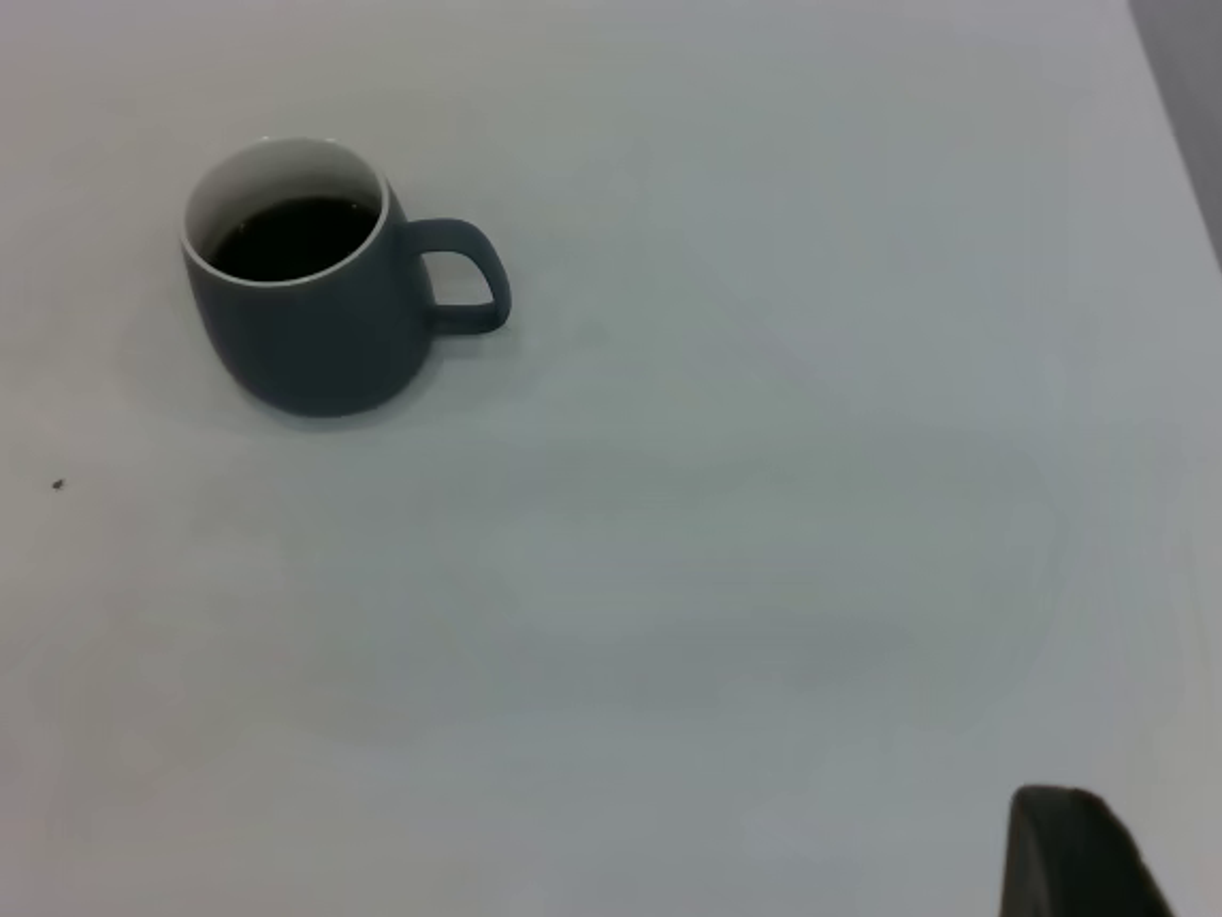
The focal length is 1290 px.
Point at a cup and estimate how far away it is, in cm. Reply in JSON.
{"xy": [333, 340], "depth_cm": 52.1}
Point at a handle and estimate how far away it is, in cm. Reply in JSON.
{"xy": [429, 235], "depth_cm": 55.3}
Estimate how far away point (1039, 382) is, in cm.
57.4
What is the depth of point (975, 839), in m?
0.474
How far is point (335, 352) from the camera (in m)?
0.527
